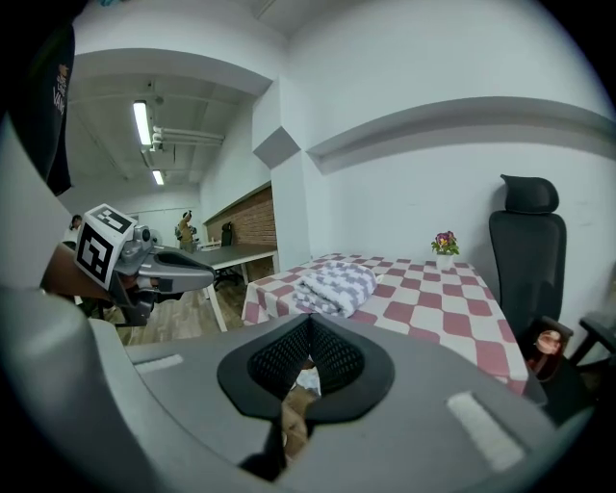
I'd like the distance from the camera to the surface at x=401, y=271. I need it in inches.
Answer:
I'd say 21.3 in.
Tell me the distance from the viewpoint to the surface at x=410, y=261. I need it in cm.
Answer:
Approximately 63.9 cm.
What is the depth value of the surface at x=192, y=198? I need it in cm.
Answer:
Looks like 431.6 cm.
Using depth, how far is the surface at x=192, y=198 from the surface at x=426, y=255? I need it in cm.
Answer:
638.3 cm
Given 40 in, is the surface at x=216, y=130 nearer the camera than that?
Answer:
No.
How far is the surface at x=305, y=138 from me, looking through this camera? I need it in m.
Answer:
About 0.871 m.
